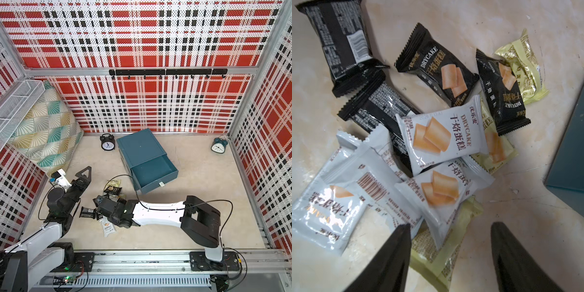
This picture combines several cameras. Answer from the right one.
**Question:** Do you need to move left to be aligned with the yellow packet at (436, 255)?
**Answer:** Yes

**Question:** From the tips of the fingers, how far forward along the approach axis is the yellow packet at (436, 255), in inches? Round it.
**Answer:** 1 in

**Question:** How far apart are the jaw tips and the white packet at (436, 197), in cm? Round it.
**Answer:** 4 cm

